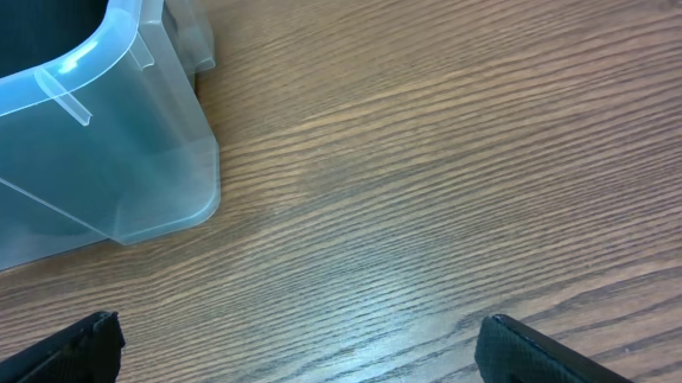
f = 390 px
1. Left or right of the claw is the black garment at [13, 23]?
left
2. Advance the TCP 100 millimetres along its approach direction: would it remain short of the black garment at [13, 23]? Write 1 for yes and 0 for no.
1
